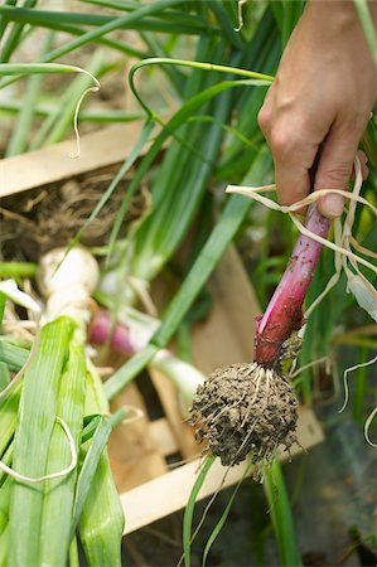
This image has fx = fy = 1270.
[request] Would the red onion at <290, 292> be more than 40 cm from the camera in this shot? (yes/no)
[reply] Yes.
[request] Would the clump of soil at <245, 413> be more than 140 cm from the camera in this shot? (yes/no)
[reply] No.
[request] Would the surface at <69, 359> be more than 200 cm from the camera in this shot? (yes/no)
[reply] No.
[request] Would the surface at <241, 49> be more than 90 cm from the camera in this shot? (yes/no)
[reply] Yes.
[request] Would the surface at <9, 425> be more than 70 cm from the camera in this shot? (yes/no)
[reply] Yes.
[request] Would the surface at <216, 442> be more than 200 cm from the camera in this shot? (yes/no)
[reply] No.
